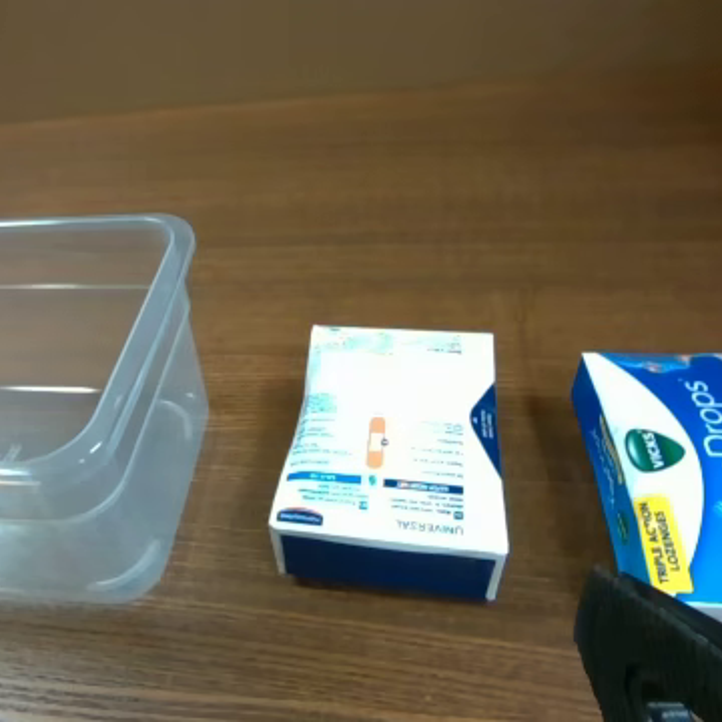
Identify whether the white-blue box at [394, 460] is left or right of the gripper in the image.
right
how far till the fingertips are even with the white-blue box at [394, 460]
approx. 12.7 cm
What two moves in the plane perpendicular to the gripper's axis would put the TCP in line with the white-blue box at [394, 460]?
3.9 cm to the right; 6.0 cm down
